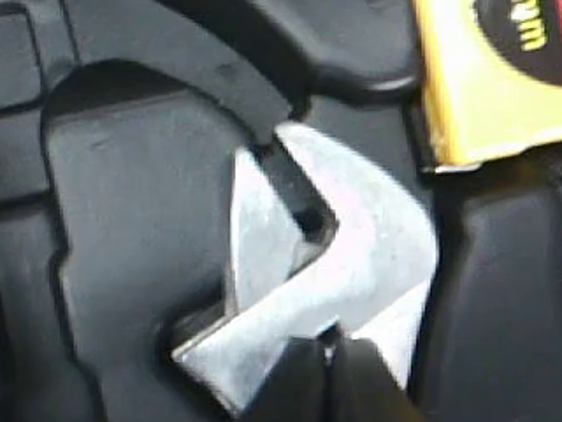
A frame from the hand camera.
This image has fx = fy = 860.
* **the wrench at column 325, row 276 distance from the point at column 445, row 331 (centimeters):** 2.3
* **camera range to the wrench at column 325, row 276 (centimeters):** 13.5
* **depth to the point at column 450, row 36 (centimeters):** 14.1
* **3D dist the point at column 271, row 97 to the point at column 461, row 153 (centimeters):** 3.8
* **point-to-point distance the point at column 487, row 408–the point at column 541, row 141 (centimeters):** 4.5
* **depth at the point at column 499, row 203 (centimeters):** 14.3
* **straight-line distance the point at column 499, row 203 to the point at column 450, row 36 (centimeters):** 2.9
* **the point at column 271, row 97 depth (from camera) (centimeters):** 16.1
